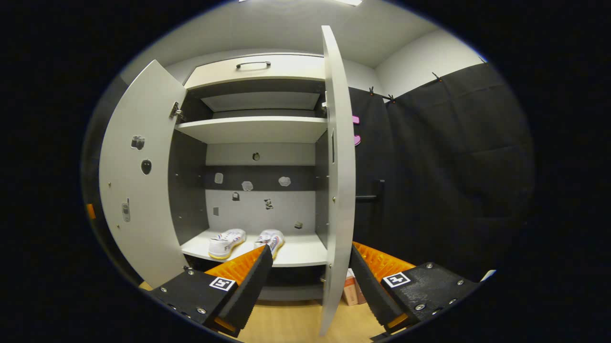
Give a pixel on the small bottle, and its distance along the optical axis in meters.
No small bottle in view, so I can't say.
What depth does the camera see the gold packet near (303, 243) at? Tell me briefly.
I can't find the gold packet in this picture.
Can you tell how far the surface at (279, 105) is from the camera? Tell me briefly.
Estimated at 0.701m.
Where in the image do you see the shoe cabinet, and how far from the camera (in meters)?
(260, 71), 0.423m
